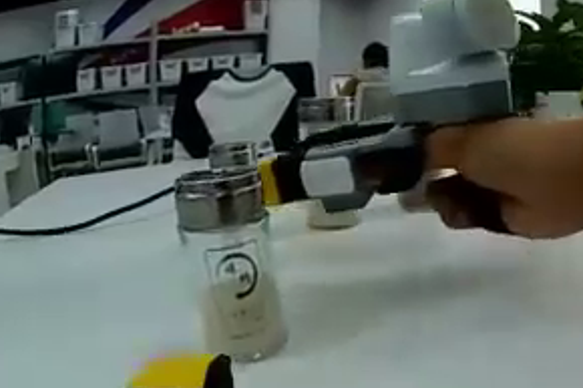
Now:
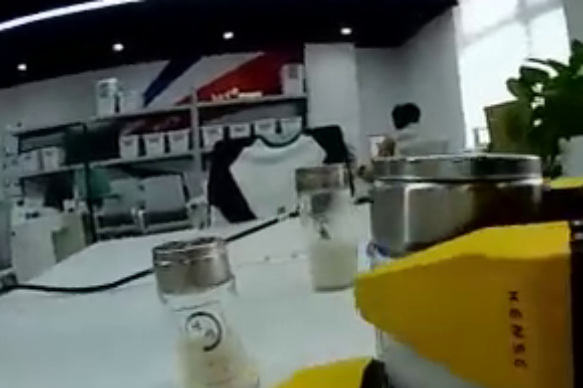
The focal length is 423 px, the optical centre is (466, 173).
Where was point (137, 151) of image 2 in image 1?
[93, 85]
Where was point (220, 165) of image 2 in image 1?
[186, 99]
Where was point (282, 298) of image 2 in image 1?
[277, 237]
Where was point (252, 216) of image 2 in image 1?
[216, 151]
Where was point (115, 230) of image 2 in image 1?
[69, 167]
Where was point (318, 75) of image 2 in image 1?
[281, 12]
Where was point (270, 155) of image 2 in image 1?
[239, 90]
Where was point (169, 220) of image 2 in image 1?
[124, 156]
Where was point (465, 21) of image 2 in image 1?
out of view
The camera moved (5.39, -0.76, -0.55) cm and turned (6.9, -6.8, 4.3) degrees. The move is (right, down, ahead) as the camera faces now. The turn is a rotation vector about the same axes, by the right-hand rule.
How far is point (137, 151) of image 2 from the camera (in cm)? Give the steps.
Match in image 1: (93, 85)
Lens distortion: too large to triangulate
Depth by eye ≈ 377.5 cm
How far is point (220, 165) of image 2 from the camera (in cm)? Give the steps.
Match in image 1: (186, 99)
Lens distortion: too large to triangulate
Depth by eye ≈ 114.3 cm
